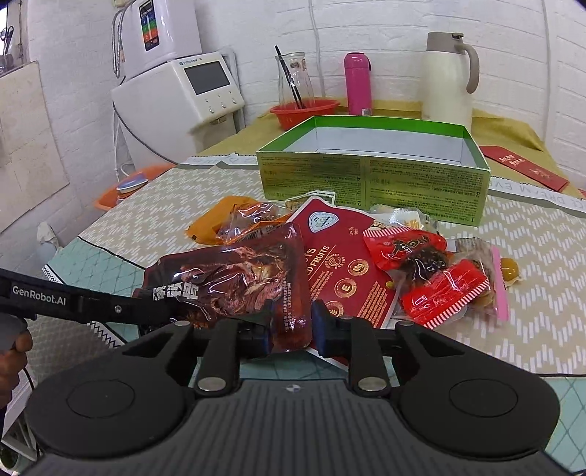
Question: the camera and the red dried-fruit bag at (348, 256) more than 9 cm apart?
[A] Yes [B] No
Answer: A

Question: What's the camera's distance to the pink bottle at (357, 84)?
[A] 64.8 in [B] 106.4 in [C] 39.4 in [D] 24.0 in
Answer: D

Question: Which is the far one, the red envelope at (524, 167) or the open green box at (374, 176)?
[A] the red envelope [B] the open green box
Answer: A

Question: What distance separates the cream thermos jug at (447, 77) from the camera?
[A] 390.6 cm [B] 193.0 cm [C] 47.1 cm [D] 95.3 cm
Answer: C

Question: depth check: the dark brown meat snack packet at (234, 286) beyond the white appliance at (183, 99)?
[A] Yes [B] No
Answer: B

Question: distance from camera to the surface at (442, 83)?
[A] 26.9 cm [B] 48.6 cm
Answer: B

